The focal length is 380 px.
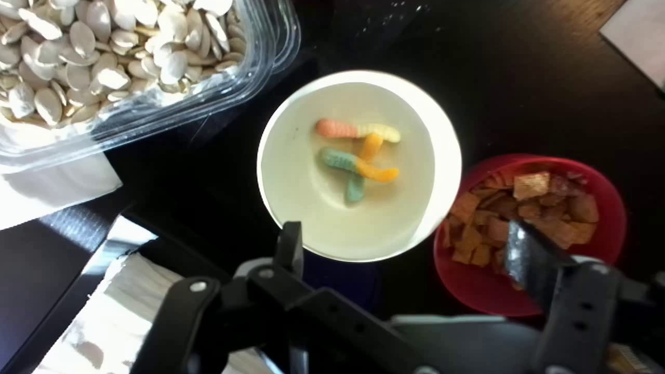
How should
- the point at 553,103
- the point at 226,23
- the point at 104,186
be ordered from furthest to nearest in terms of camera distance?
the point at 104,186
the point at 553,103
the point at 226,23

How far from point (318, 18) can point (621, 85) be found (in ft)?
0.657

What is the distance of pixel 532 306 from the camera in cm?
28.3

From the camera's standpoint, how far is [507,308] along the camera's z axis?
280 mm

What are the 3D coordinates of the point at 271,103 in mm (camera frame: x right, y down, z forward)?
(-44, -60, 266)

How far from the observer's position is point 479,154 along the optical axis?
27.2 cm

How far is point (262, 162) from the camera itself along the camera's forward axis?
0.211 m

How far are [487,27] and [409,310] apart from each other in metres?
0.226

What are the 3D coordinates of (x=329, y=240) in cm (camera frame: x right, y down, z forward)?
(-0.4, 3.2, 23.8)

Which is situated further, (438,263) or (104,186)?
(104,186)

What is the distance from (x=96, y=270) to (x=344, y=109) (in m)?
0.217

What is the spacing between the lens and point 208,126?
0.274 meters

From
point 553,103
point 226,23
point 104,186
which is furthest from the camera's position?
point 104,186

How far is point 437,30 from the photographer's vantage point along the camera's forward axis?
242mm

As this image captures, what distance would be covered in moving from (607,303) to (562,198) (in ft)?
0.576

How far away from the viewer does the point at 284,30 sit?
244mm

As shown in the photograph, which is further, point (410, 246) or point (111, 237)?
point (111, 237)

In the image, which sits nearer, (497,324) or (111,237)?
(497,324)

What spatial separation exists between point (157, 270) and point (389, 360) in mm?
243

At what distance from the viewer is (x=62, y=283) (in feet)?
1.104

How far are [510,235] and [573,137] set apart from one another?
0.150 m

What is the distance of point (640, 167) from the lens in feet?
0.875

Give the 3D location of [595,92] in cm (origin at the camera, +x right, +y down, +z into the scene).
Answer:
(17.1, -6.4, 25.0)
